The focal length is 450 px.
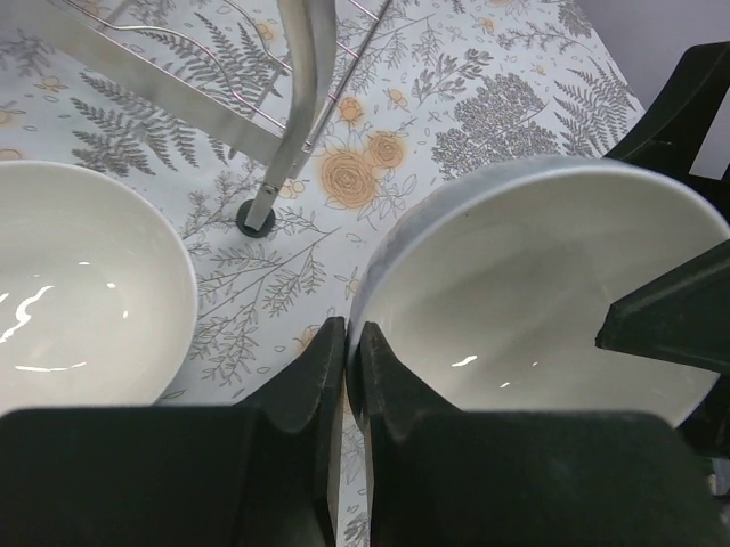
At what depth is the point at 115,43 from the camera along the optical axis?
19.3 centimetres

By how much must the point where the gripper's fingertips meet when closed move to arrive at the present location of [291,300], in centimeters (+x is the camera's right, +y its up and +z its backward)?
(-3.8, 0.4, -12.6)

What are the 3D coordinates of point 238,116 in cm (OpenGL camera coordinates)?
(-5.4, 7.4, -20.6)

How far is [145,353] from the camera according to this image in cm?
22.9

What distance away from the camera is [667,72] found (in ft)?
1.567

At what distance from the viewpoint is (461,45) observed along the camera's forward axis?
1.282 feet

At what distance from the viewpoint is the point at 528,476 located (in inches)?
1.22

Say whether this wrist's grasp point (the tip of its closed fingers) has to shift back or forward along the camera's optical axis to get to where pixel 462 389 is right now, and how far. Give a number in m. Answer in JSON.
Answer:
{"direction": "forward", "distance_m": 0.024}

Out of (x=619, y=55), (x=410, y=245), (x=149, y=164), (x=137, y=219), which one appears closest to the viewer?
(x=410, y=245)

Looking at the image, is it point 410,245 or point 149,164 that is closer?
point 410,245

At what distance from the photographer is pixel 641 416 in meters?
0.034

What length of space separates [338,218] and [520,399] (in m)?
0.172

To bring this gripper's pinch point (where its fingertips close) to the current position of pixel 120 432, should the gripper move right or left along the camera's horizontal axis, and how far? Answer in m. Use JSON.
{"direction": "left", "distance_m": 0.016}

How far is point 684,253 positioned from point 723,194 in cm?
6.8

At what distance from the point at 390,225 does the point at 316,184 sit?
59 mm

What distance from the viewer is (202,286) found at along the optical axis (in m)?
0.257

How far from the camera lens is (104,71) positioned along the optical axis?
0.700 ft

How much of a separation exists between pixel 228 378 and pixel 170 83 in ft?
0.504

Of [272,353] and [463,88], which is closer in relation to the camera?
[272,353]

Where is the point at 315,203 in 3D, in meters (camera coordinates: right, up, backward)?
(-0.027, 0.049, -0.297)

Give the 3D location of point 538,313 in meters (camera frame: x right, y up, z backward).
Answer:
(0.070, -0.014, -0.170)

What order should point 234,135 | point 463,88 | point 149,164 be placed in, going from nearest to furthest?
point 234,135, point 149,164, point 463,88

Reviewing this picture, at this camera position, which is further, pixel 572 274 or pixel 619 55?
pixel 619 55

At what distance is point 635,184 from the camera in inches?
4.62

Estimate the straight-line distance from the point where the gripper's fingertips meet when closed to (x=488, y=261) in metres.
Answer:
0.054

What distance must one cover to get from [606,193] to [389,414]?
0.312 ft

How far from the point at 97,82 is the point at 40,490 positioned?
0.296 m
